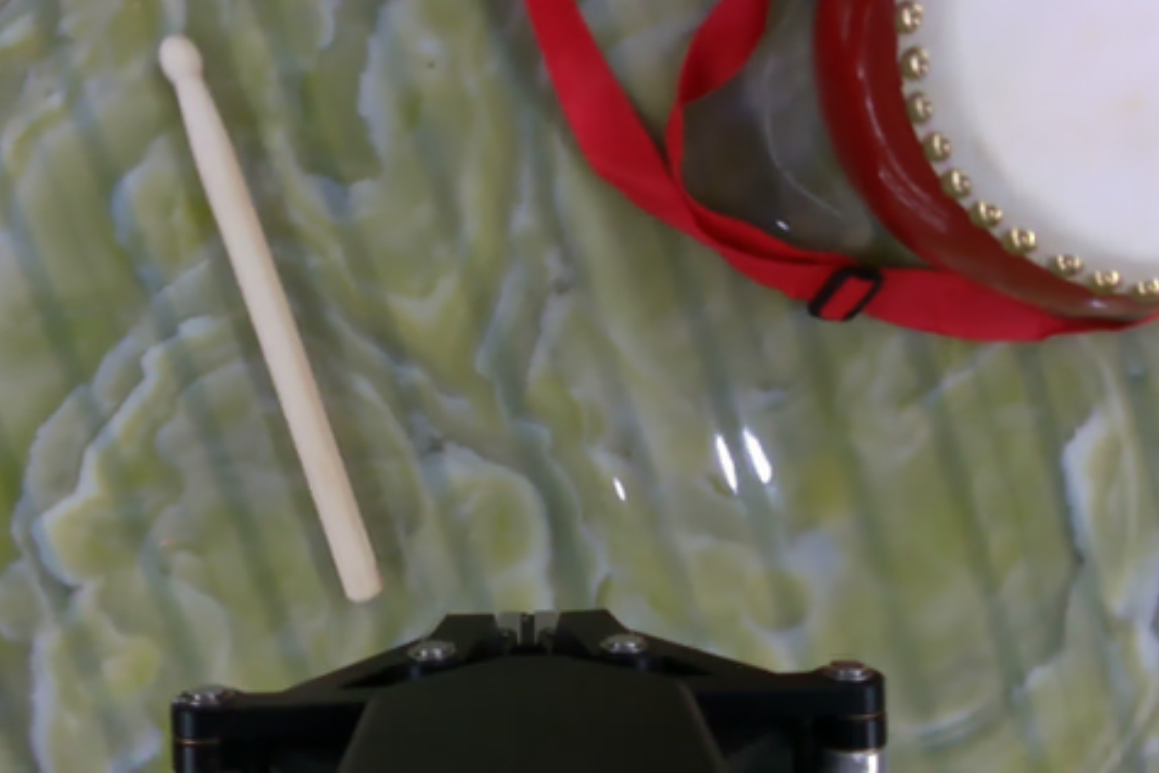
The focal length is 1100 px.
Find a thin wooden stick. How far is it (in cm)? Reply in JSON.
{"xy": [274, 325], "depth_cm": 42.4}
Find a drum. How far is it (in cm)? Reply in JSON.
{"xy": [1060, 64], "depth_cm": 31.6}
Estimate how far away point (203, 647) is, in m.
0.46
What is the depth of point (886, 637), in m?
0.46
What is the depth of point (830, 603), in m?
0.46
